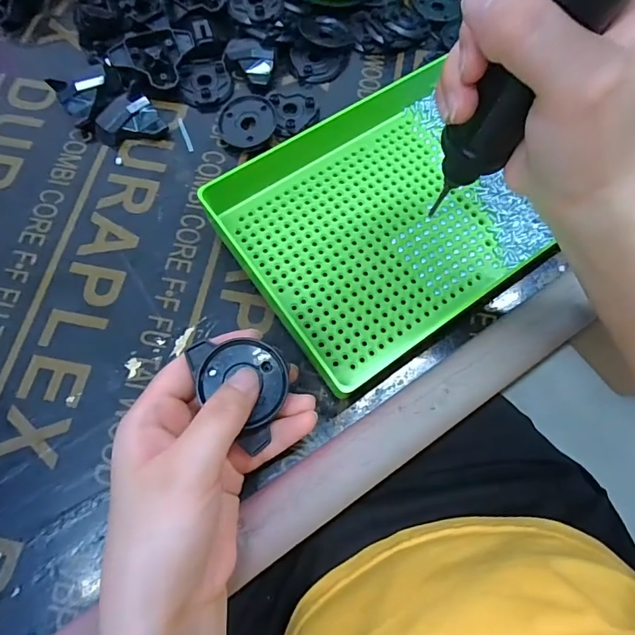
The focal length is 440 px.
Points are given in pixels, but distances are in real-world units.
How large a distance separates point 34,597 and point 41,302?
16.2 centimetres

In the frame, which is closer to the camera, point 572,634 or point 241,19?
point 572,634

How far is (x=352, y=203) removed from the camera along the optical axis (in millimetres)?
290

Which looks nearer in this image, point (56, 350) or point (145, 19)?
point (56, 350)

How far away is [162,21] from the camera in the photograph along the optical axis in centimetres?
33.8

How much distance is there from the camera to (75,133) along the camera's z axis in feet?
1.047

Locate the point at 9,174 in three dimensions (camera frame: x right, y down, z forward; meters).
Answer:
(-0.212, -0.099, 0.304)

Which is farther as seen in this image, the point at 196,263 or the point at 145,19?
the point at 145,19

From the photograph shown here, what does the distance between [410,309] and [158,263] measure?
162mm

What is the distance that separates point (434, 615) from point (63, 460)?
9.41 inches

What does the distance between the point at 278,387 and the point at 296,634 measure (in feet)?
0.721

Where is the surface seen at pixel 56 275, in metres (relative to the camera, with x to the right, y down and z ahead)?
(-0.166, -0.027, 0.280)

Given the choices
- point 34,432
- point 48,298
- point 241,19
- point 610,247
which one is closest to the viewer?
point 610,247

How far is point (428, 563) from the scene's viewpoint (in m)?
0.305

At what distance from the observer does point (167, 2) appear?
0.338 meters

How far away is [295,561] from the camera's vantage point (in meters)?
0.356

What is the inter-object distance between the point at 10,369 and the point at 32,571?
0.110 m

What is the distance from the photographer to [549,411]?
861 mm

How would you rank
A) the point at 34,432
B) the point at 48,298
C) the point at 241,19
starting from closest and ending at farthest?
1. the point at 34,432
2. the point at 48,298
3. the point at 241,19

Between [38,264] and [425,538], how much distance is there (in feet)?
1.076

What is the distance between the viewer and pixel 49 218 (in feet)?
0.966

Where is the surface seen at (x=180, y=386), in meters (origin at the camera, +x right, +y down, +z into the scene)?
(-0.067, 0.033, 0.214)

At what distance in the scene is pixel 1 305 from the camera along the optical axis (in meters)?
0.272
